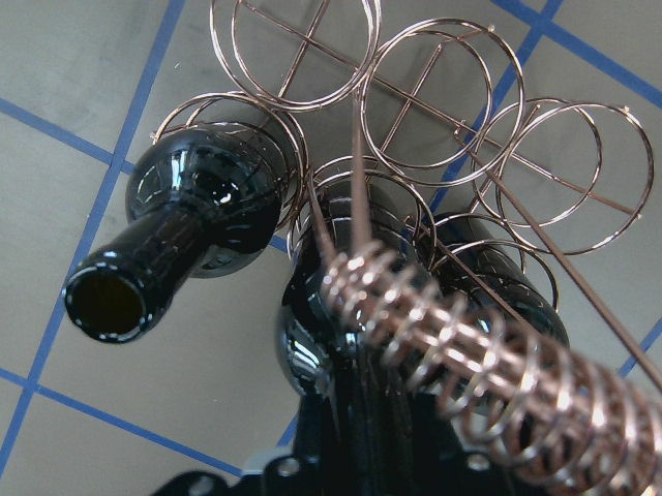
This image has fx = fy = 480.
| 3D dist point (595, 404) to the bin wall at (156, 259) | No bin wall in this image. |
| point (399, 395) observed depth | 124 millimeters. |
